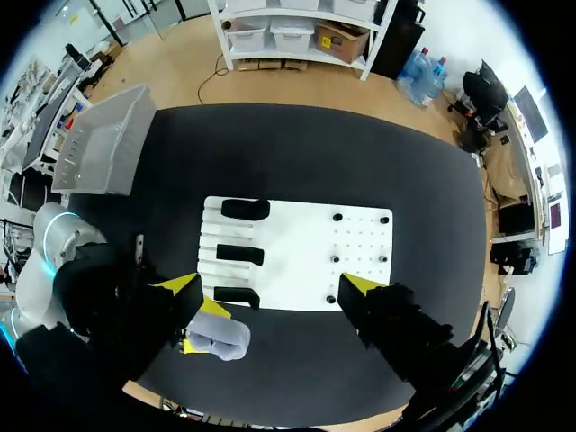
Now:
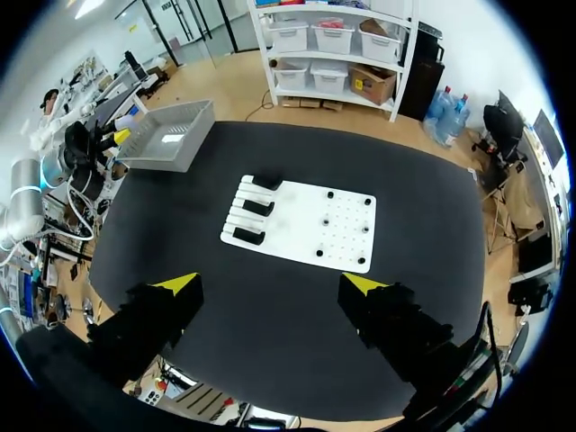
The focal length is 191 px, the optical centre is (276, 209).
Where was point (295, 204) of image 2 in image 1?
[291, 236]
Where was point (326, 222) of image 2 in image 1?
[336, 258]
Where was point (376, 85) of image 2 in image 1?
[347, 43]
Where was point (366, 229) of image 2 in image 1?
[384, 257]
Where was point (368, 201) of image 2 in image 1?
[385, 219]
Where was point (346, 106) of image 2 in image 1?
[312, 65]
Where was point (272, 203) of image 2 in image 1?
[260, 250]
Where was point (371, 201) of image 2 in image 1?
[388, 218]
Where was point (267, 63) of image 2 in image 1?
[220, 26]
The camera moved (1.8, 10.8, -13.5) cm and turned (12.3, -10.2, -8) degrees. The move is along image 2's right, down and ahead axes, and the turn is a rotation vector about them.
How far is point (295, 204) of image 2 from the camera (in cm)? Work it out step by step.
In image 1: (291, 236)
Lens distortion: small
Corrected for the turn = (291, 236) rotated by (-12.3, 10.2, 8) degrees = (321, 286)
Parallax in y = 286 − 204 = 82 px
Pixels from centre = 286 − 209 = 77 px
Depth = (focal length × move down − pixels from centre × move ahead) ÷ parallax = (191 × 10.8 − 77 × (-13.5)) ÷ 82 = (2062.8 − (-1039.5)) ÷ 82 = 3102.3 ÷ 82 = 37.8 cm
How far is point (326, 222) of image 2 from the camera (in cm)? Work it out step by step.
In image 1: (336, 258)
Lens distortion: small
Corrected for the turn = (336, 258) rotated by (-12.3, 10.2, 8) degrees = (372, 323)
Parallax in y = 323 − 222 = 101 px
Pixels from centre = 323 − 209 = 114 px
Depth = (focal length × move down − pixels from centre × move ahead) ÷ parallax = (191 × 10.8 − 114 × (-13.5)) ÷ 101 = (2062.8 − (-1539)) ÷ 101 = 3601.8 ÷ 101 = 35.7 cm
